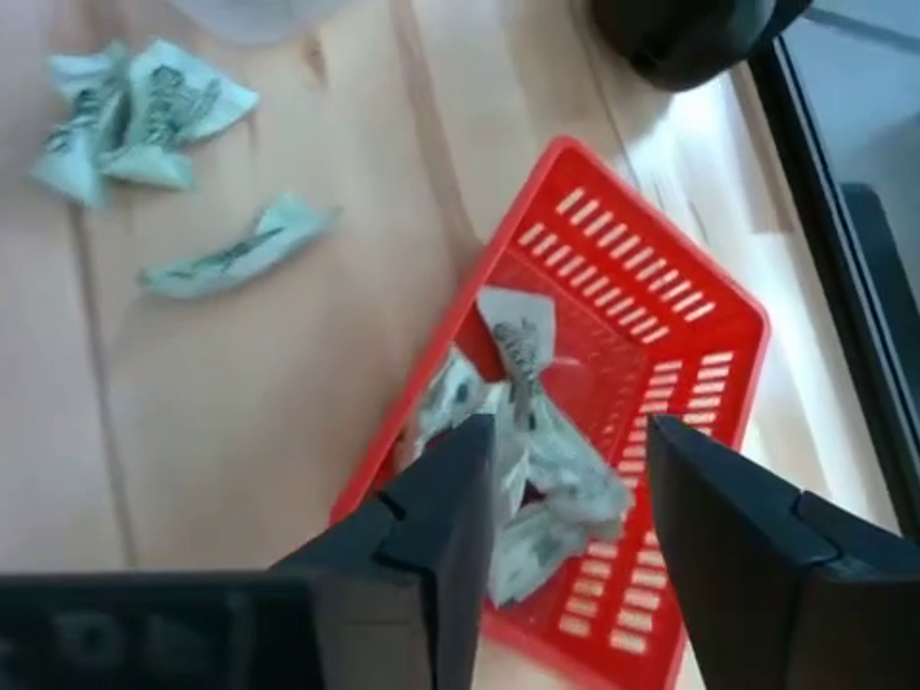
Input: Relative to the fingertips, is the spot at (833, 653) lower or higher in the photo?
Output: The spot at (833, 653) is lower in the photo.
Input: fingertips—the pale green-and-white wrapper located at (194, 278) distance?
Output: The distance from the fingertips to the pale green-and-white wrapper located at (194, 278) is 13.7 centimetres.
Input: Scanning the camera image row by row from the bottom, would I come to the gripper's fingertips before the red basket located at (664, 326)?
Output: Yes.
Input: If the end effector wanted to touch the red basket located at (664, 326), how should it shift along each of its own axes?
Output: Measured from the fingertips in the gripper frame, the red basket located at (664, 326) lies 4.8 centimetres right, 3.1 centimetres down and 15.4 centimetres forward.
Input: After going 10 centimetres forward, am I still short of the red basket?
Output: Yes.
